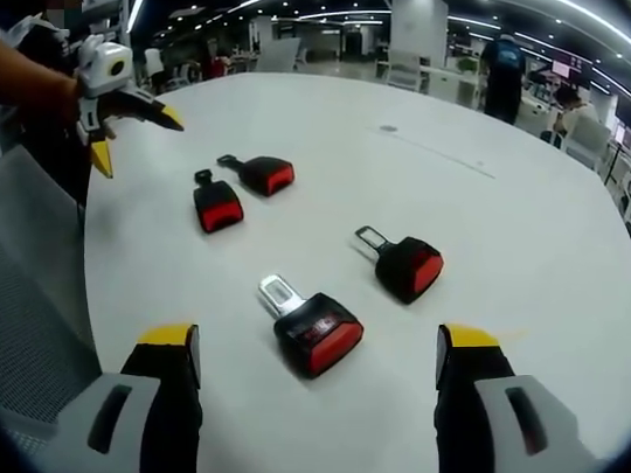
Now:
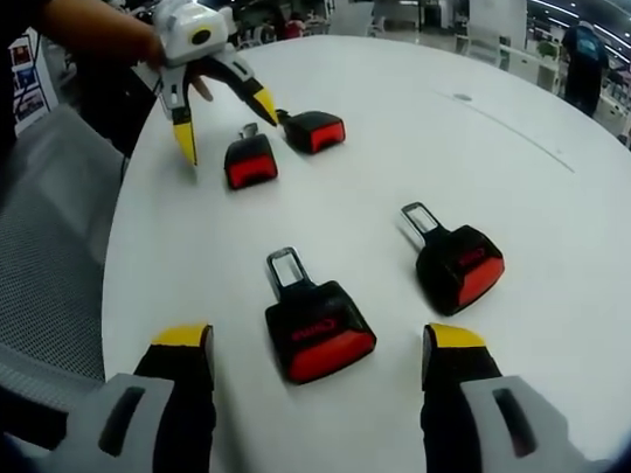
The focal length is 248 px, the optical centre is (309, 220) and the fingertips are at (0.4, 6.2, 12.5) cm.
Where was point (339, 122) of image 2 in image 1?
[288, 165]
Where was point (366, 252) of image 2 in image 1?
[333, 270]
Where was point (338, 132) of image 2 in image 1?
[288, 175]
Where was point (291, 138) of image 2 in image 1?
[247, 183]
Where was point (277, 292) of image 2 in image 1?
[271, 312]
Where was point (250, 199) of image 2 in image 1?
[224, 240]
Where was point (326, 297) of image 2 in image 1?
[318, 304]
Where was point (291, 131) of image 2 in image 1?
[246, 176]
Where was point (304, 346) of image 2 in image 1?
[315, 342]
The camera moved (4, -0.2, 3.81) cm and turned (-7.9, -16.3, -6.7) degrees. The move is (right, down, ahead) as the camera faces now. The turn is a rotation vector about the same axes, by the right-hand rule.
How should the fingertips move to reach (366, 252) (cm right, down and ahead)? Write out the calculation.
Match in image 1: (333, 270)
Lens distortion: small
Corrected for the turn = (333, 270) rotated by (7.9, 16.3, 6.7) degrees = (403, 244)
Parallax in x = 403 - 366 = 37 px
Pixels from centre = 403 - 309 = 94 px
Depth = (focal length * move right - pixels from centre * move ahead) / parallax = (248 * 4 - 94 * 3.81) / 37 = (992 - 358.14) / 37 = 633.86 / 37 = 17.1 cm
Right of the camera = (x - centre x) * depth / focal length = (366 - 309) * 17.1 / 248 = 3.9 cm
Down from the camera = (y - centre y) * depth / focal length = (252 - 220) * 17.1 / 248 = 2.2 cm
From the fingertips = (right, down, depth) - fingertips = (3.9, 2.2, 17.1) - (0.4, 6.2, 12.5) = (3.5, -4.0, 4.6) cm
Between the fingers? no
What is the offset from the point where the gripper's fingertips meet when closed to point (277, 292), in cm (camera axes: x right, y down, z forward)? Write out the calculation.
Match in image 1: (271, 312)
Lens distortion: small
Corrected for the turn = (271, 312) rotated by (7.9, 16.3, 6.7) degrees = (334, 273)
Parallax in x = 334 - 277 = 57 px
Pixels from centre = 334 - 309 = 25 px
Depth = (focal length * move right - pixels from centre * move ahead) / parallax = (248 * 4 - 25 * 3.81) / 57 = (992 - 95.25) / 57 = 896.75 / 57 = 15.7 cm
Right of the camera ~ -2.1 cm
Down from the camera ~ 4.7 cm
From the fingertips = (right, down, depth) - fingertips = (-2.1, 4.7, 15.7) - (0.4, 6.2, 12.5) = (-2.5, -1.5, 3.2) cm
Between the fingers? no
